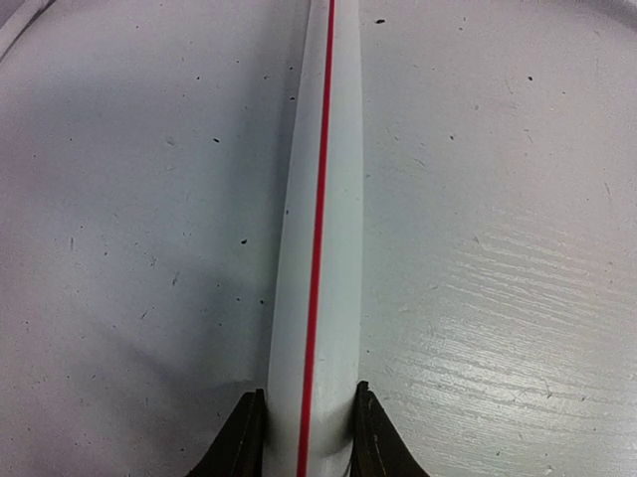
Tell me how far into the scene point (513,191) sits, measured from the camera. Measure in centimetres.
Approximately 11.6 cm.
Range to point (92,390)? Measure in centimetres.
Approximately 10.5 cm.
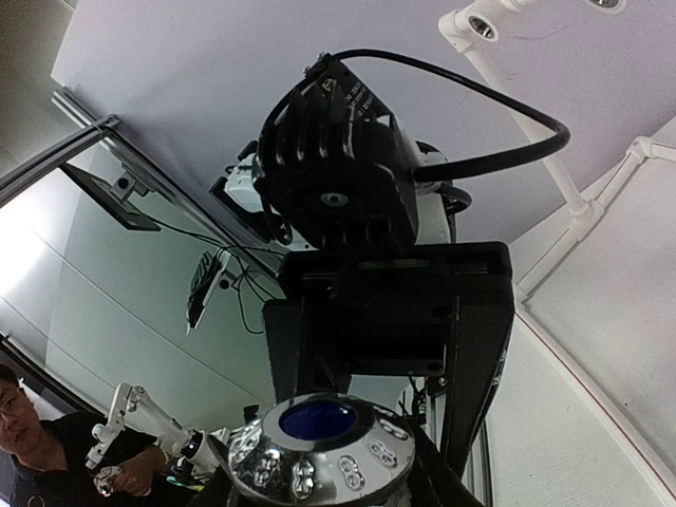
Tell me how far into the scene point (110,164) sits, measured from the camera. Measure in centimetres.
Approximately 73.2 cm.
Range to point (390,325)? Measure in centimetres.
Approximately 15.4 cm.
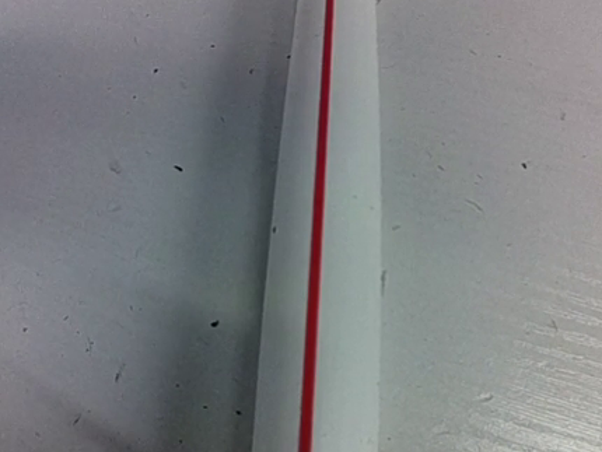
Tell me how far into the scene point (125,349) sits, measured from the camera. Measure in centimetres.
Approximately 11.8 cm.
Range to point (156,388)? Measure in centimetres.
Approximately 11.2 cm.
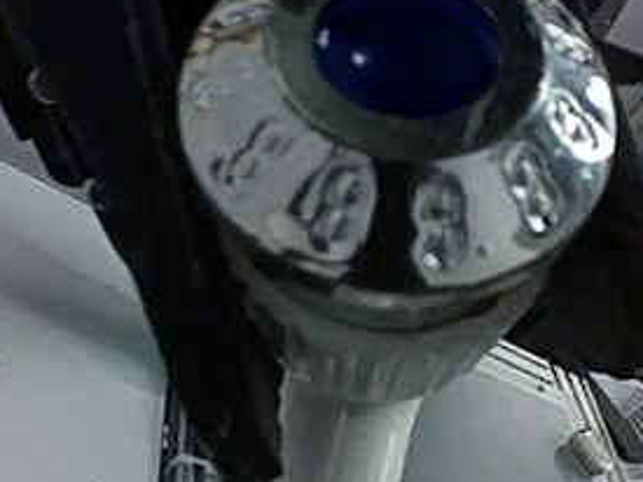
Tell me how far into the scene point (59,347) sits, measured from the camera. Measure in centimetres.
Approximately 56.6 cm.
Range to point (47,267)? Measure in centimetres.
Approximately 62.1 cm.
